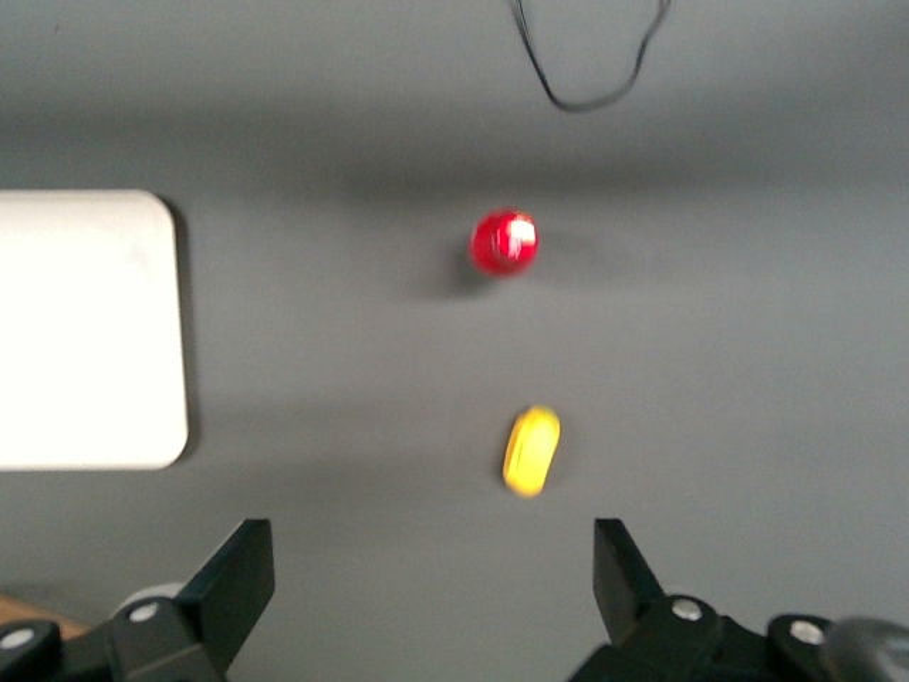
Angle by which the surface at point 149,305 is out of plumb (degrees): 89 deg
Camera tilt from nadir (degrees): 7 deg
